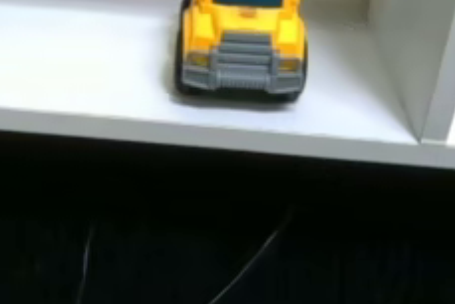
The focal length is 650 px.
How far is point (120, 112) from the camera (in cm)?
29.7
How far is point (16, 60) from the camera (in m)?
0.34
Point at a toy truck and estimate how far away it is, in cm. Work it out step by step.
Pixel: (243, 34)
Opposite edges: (181, 10), (299, 10)
Span in pixels = 299 - 181 = 118 px
True span ≈ 5.4 cm
Distance from the camera = focal length · true span / span in pixels = 650 · 5.4 / 118 = 29.7 cm
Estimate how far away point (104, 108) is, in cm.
30.0
